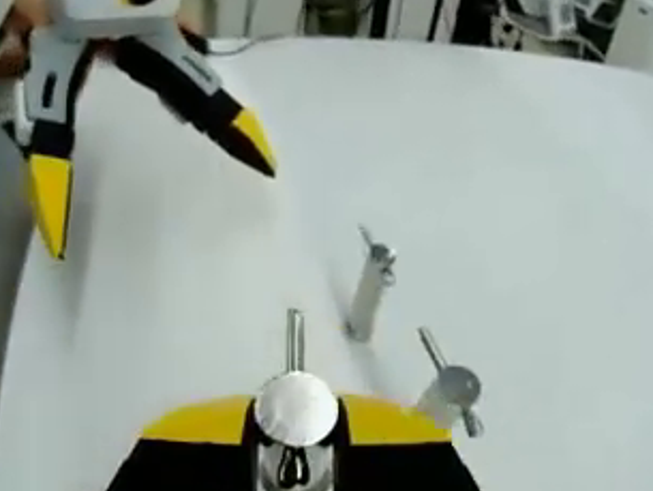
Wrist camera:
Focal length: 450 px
Please report the distance between the lens and the point at <519, 331>.
26.6 centimeters, roughly.
Camera distance of the point at <93, 241>?
Estimated at 26.9 centimeters.
distance from the point at <420, 301> to the point at <645, 52>?
The distance is about 334.4 centimeters.
When you look at this picture and think about how far things are from the camera, which would you say is nearer, the point at <157, 348> or the point at <420, 301>?
The point at <157, 348> is closer.
How far off is the point at <144, 378> from whoever took this picture?
Its depth is about 21.2 centimeters.
Estimate depth: the point at <651, 369>.
Somewhere near 24.9 centimeters.
What distance is there between the point at <144, 378> and the point at <651, 369>?
It comes to 32.1 centimeters.
